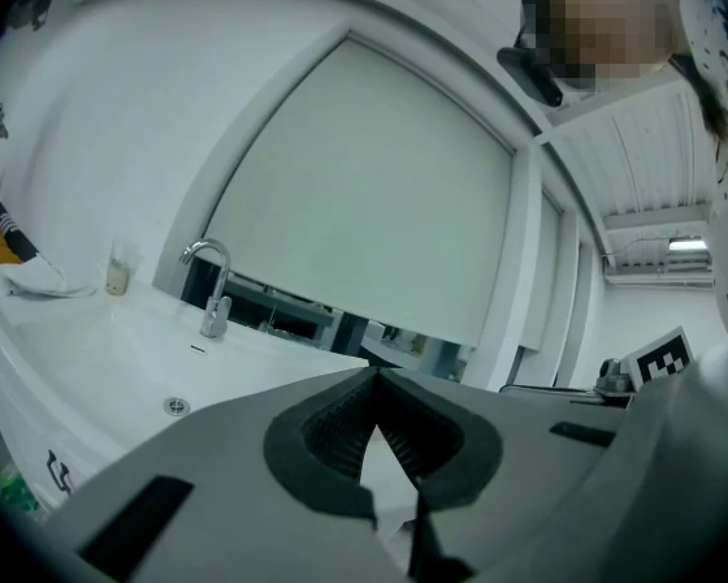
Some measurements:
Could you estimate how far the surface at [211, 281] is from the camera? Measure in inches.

33.9 inches, roughly.

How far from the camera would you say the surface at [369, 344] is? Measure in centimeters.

172.0 centimeters, roughly.

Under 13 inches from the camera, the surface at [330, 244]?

nope

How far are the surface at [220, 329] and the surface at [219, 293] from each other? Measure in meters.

About 0.098 meters apart.

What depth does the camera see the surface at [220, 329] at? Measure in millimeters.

About 449 millimeters from the camera.

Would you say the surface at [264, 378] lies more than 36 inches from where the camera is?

nope

